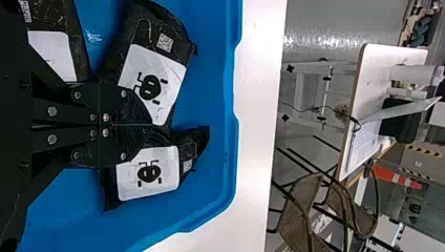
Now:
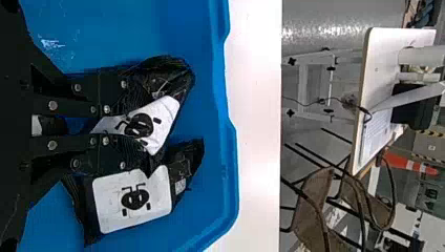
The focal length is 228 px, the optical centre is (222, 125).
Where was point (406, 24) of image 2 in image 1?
[402, 42]
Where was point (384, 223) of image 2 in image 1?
[366, 231]
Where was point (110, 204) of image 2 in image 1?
[129, 175]
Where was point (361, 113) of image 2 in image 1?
[351, 123]
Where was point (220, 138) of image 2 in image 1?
[225, 128]
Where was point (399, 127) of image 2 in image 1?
[386, 139]
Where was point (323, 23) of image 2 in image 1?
[323, 34]
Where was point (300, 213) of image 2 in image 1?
[287, 215]
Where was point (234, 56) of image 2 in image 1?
[240, 59]
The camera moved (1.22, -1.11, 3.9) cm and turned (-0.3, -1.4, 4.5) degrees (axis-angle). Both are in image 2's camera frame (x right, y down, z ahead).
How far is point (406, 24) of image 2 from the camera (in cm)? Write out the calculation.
Same point in image 1: (402, 42)
Lens distortion: small
Without the rotation = (402, 42) rotated by (0.3, 1.4, -4.5) degrees = (404, 25)
Shift in x = 404 − 406 = -2 px, too small to triangulate
Depth by eye ≈ 359.7 cm
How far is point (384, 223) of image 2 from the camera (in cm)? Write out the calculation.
Same point in image 1: (366, 231)
Lens distortion: small
Without the rotation = (366, 231) rotated by (0.3, 1.4, -4.5) degrees = (382, 219)
Shift in y = 219 − 223 = -4 px, too small to triangulate
Depth by eye ≈ 177.6 cm
